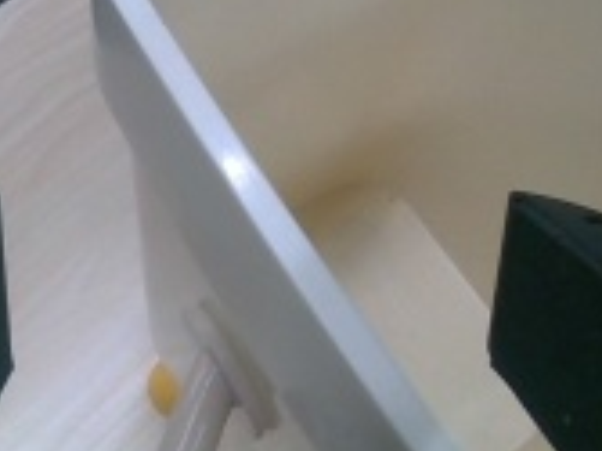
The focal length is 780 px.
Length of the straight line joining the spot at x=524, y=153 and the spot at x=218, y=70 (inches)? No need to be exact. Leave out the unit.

6

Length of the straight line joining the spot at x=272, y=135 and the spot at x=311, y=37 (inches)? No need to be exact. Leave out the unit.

2

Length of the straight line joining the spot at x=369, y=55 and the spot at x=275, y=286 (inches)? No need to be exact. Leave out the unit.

7

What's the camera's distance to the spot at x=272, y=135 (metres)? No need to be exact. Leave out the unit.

0.29

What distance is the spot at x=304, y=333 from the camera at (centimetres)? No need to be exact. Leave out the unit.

12

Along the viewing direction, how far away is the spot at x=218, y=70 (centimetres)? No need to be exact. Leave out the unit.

23

